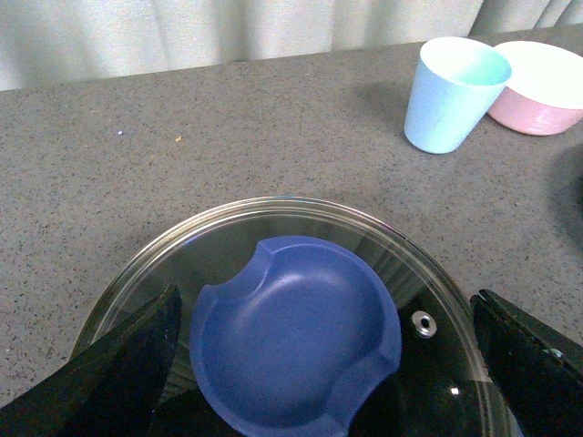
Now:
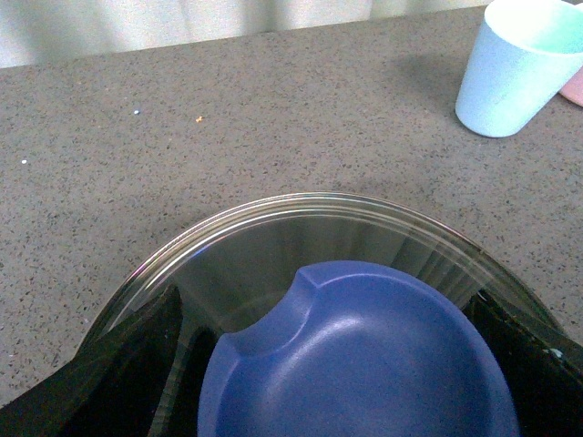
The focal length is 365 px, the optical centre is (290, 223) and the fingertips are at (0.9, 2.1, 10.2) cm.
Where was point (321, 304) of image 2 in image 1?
[276, 267]
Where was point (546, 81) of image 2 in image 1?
[472, 108]
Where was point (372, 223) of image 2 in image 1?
[328, 221]
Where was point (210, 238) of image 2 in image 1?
[190, 235]
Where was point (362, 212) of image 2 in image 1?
[319, 212]
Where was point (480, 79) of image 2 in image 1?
[421, 106]
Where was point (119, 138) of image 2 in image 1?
[105, 156]
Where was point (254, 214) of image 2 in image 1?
[228, 214]
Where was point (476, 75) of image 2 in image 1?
[418, 102]
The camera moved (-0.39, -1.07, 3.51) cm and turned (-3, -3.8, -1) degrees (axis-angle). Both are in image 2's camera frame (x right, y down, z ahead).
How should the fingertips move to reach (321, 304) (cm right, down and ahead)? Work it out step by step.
Match in image 1: (276, 267)
Lens distortion: small
With the camera's turn undone = (276, 267) rotated by (3, 3.8, 1) degrees = (300, 248)
Shift in y = 248 − 304 = -56 px
Pixels from centre = 248 − 223 = 25 px
Depth = (focal length × move down − pixels from centre × move ahead) ÷ shift = (365 × (-1.07) − 25 × 3.51) ÷ (-56) = (-390.55 − 87.75) ÷ (-56) = -478.3 ÷ (-56) = 8.5 cm
Right of the camera = (x − centre x) × depth ÷ focal length = (321 − 290) × 8.5 ÷ 365 = 0.7 cm
Down from the camera = (y − centre y) × depth ÷ focal length = (304 − 223) × 8.5 ÷ 365 = 1.9 cm
Offset = (right, down, depth) − fingertips = (0.7, 1.9, 8.5) − (0.9, 2.1, 10.2) = (-0.2, -0.2, -1.7) cm
Would closing now pinch that exact spot? maybe
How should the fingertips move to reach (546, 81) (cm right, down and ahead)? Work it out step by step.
Match in image 1: (472, 108)
Lens distortion: small
With the camera's turn undone = (472, 108) rotated by (3, 3.8, 1) degrees = (509, 85)
Shift in x = 509 − 546 = -37 px
Pixels from centre = 509 − 290 = 219 px
Depth = (focal length × move right − pixels from centre × move ahead) ÷ shift = (365 × (-0.39) − 219 × 3.51) ÷ (-37) = (-142.35 − 768.69) ÷ (-37) = -911.04 ÷ (-37) = 24.6 cm
Right of the camera ≈ 17.5 cm
Down from the camera ≈ -9.7 cm
Offset = (right, down, depth) − fingertips = (17.5, -9.7, 24.6) − (0.9, 2.1, 10.2) = (16.6, -11.8, 14.4) cm
Would closing now pinch that exact spot? no
